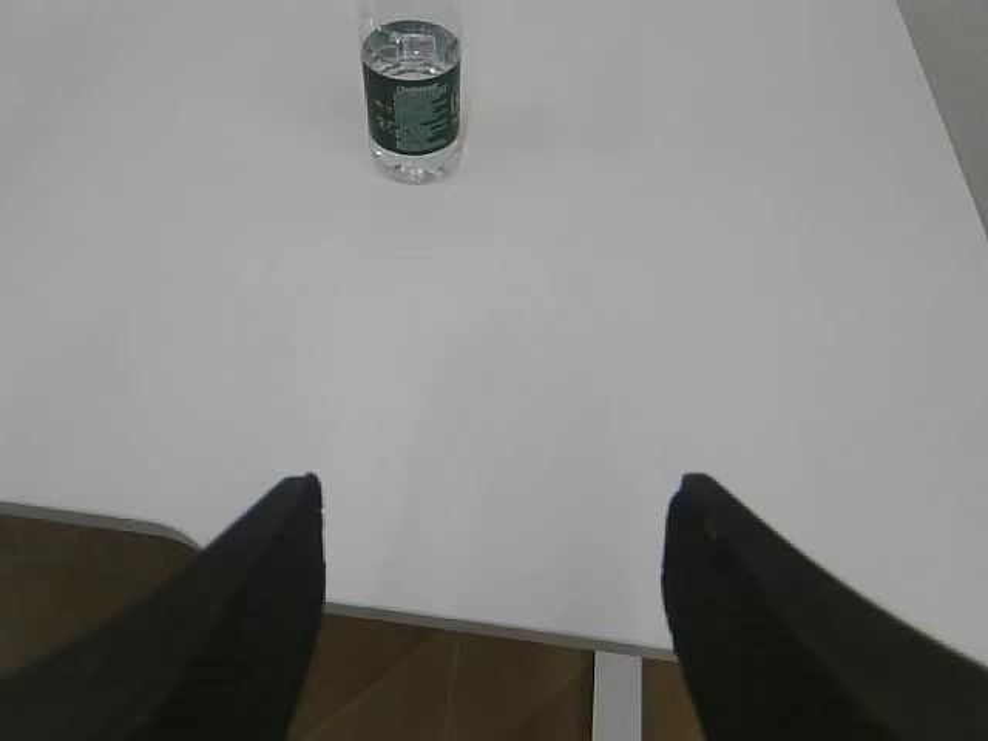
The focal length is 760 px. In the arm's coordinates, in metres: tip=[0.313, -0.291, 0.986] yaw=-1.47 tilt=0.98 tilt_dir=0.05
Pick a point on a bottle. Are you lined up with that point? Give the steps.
Bottle: at (412, 94)
Spot straight below the gripper: (448, 693)
Gap right in the image ≈ -0.025 m
Gap up in the image ≈ 0.308 m
Image right, in the arm's axes = (cos(yaw), sin(yaw)) = (cos(-1.47), sin(-1.47)) = (0.101, -0.995)
Image up, in the arm's axes = (-sin(yaw), cos(yaw)) = (0.995, 0.101)
Move = gap right × image right + gap up × image up = -0.025 × (0.101, -0.995) + 0.308 × (0.995, 0.101) = (0.304, 0.056) m
Goal = tip + move = (0.313, -0.291) + (0.304, 0.056) = (0.617, -0.235) m
Distance to move = √(0.304² + 0.056²) = 0.309 m
Lined up (within 0.02 m)? 0.309 ≥ 0.02, so no
